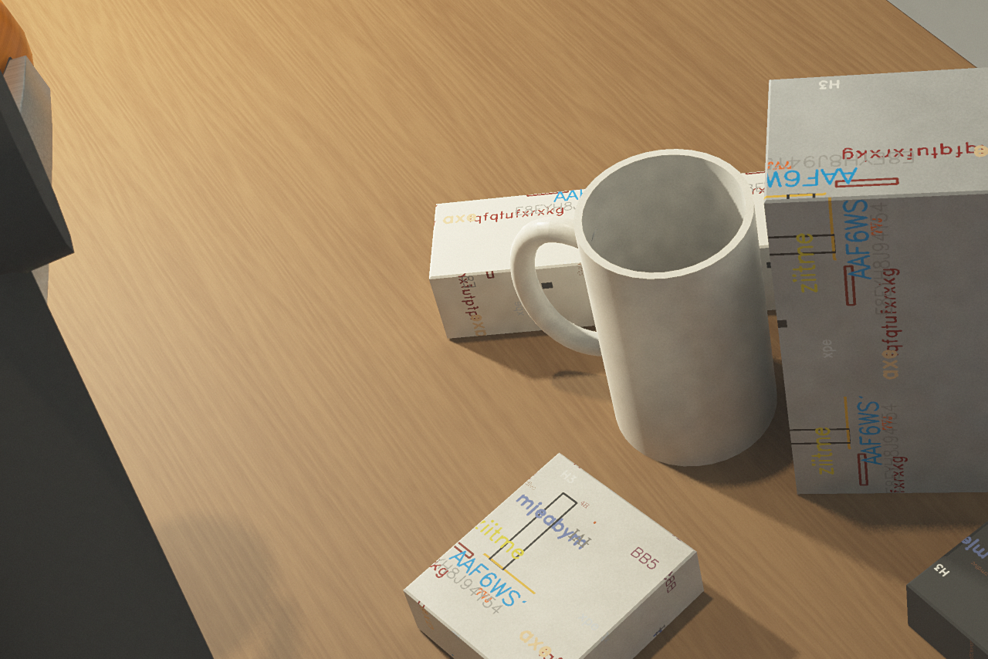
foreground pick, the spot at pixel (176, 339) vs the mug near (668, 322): mug near (668, 322)
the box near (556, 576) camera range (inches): 27.5
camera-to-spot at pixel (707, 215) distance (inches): 28.8
